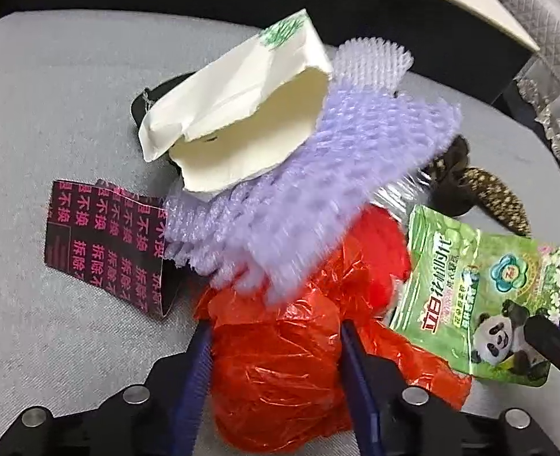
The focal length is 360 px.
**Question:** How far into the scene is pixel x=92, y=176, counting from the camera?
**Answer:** 18.7 centimetres

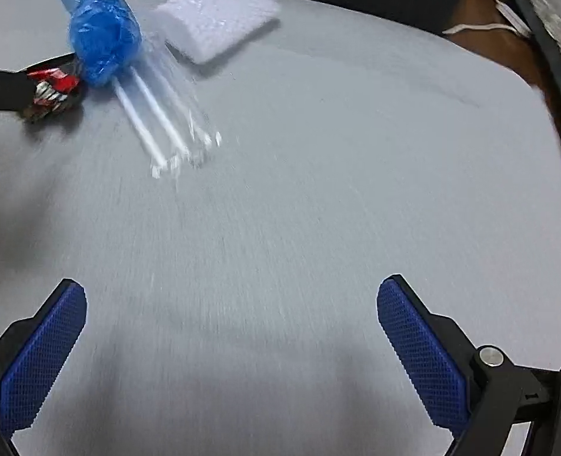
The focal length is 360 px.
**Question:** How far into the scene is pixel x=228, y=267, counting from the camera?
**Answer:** 17.0 centimetres

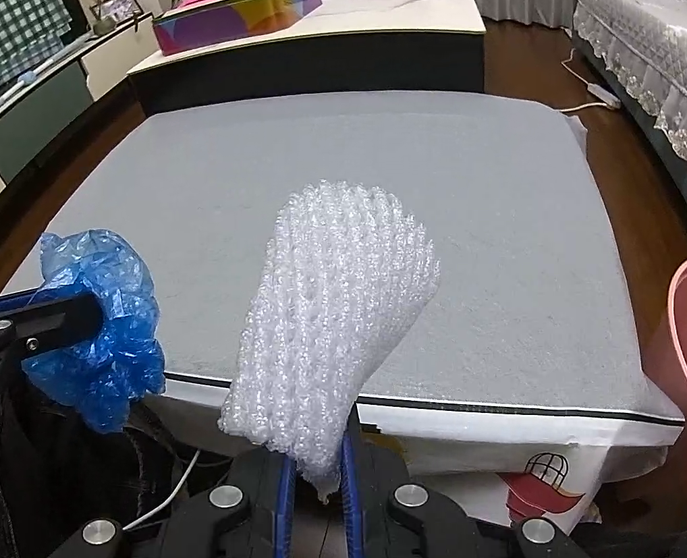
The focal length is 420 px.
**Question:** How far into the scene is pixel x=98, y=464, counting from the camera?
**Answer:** 33.0 centimetres

